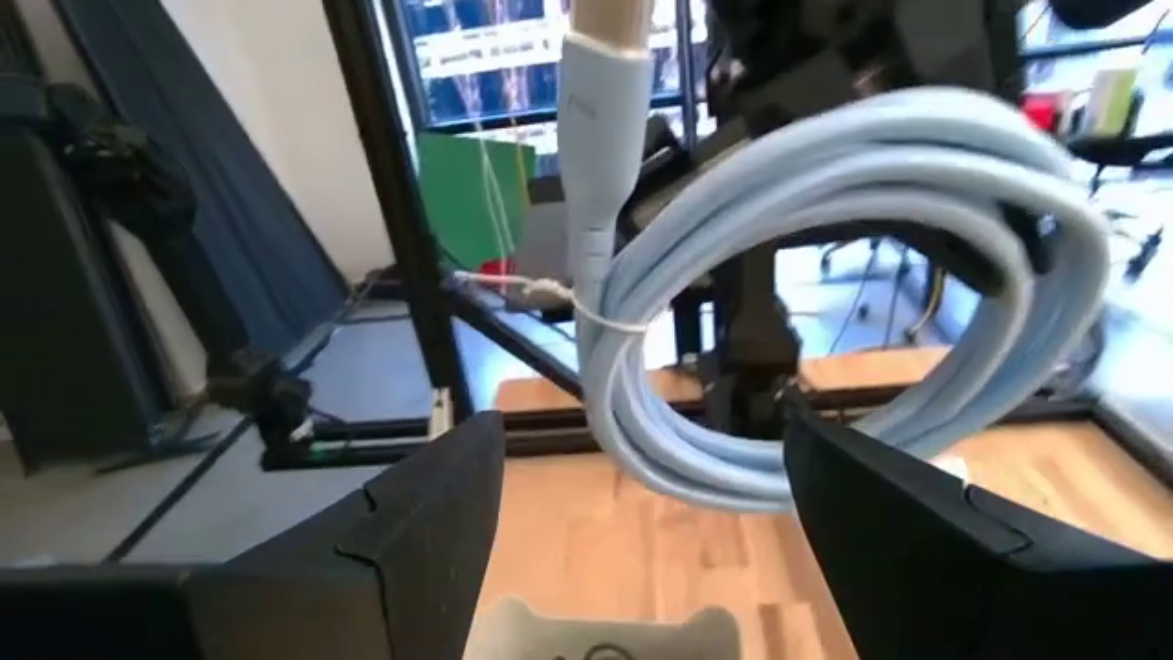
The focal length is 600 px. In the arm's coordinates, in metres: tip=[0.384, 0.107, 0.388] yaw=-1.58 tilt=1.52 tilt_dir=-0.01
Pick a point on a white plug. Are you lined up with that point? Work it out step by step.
White plug: at (596, 110)
Spot straight below the gripper: below the image
Gap right in the image ≈ -0.002 m
Gap up in the image ≈ 0.024 m
Image right, in the arm's axes = (cos(yaw), sin(yaw)) = (cos(-1.58), sin(-1.58)) = (-0.009, -1.000)
Image up, in the arm's axes = (-sin(yaw), cos(yaw)) = (1.000, -0.009)
Move = gap right · image right + gap up · image up = -0.002 · (-0.009, -1.000) + 0.024 · (1.000, -0.009) = (0.024, 0.002) m
Target = tip + move = (0.384, 0.107) + (0.024, 0.002) = (0.408, 0.109) m
Distance to move = √(0.024² + 0.002²) = 0.024 m
Lined up (within 0.02 m)? 0.024 ≥ 0.02, so no
